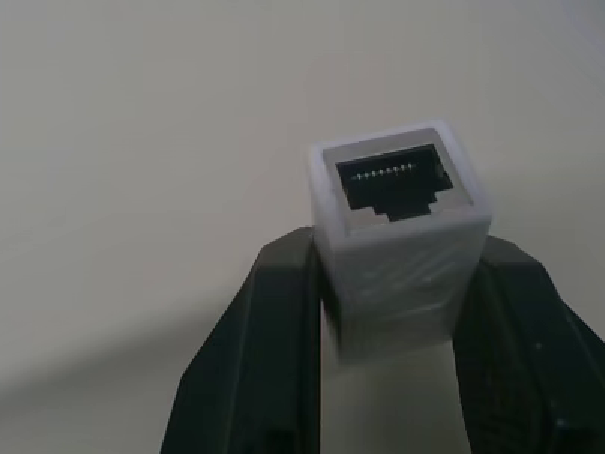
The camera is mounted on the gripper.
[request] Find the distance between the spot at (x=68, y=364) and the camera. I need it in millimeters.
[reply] 113 millimeters, roughly.
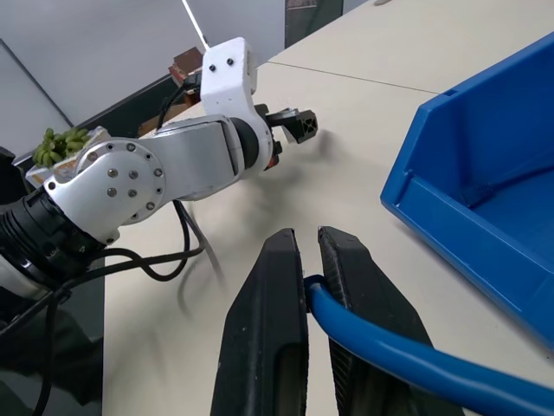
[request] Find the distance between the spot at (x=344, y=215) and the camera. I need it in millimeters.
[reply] 279 millimeters, roughly.
